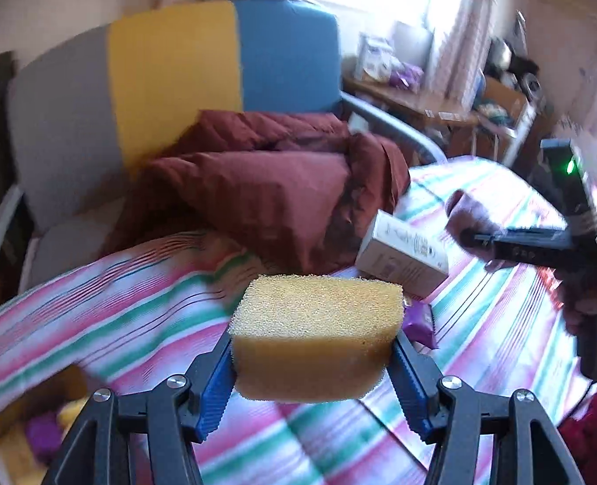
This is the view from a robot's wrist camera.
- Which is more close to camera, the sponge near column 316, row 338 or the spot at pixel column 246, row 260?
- Closer: the sponge near column 316, row 338
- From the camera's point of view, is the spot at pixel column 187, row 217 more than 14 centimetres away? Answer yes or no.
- Yes.
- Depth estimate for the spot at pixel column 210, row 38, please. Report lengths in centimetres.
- I'd estimate 58.8 centimetres.
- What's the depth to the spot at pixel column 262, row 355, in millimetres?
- Roughly 94 millimetres from the viewpoint.
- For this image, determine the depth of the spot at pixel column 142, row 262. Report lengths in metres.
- 0.292 metres.
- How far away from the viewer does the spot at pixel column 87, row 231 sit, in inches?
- Roughly 23.2 inches.
